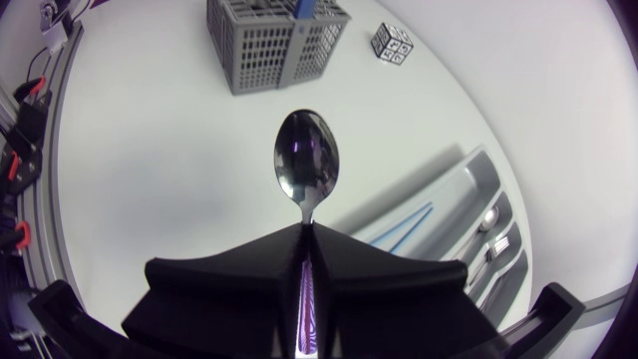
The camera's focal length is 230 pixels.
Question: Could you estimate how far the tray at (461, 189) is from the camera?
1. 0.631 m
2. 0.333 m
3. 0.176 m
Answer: 2. 0.333 m

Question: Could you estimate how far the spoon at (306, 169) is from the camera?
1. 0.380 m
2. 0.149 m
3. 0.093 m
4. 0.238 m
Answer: 3. 0.093 m

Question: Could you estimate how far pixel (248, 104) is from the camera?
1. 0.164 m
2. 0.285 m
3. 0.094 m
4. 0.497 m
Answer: 2. 0.285 m

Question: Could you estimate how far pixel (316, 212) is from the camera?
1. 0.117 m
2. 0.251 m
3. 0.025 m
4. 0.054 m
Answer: 2. 0.251 m

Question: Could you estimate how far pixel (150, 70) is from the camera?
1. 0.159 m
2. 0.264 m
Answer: 2. 0.264 m

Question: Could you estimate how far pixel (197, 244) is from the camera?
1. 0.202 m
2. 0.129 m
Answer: 1. 0.202 m

